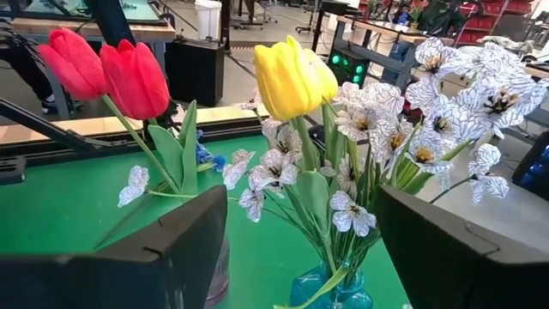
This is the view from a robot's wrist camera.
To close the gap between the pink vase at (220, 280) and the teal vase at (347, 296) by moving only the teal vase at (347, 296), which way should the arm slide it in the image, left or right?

Left

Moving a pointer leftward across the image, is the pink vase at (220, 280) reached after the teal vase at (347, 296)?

Yes

